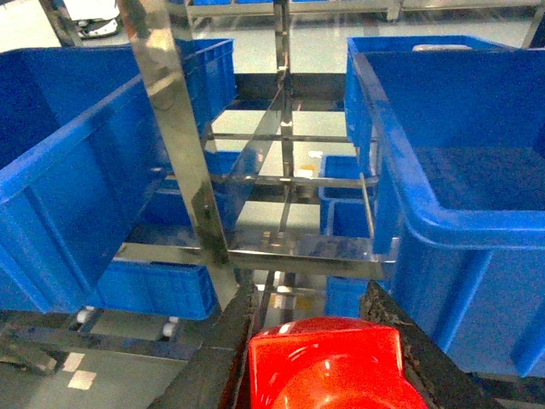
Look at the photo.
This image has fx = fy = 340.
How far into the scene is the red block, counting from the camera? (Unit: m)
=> about 0.066m
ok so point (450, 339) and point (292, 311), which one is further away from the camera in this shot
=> point (292, 311)
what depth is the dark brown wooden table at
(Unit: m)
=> not visible
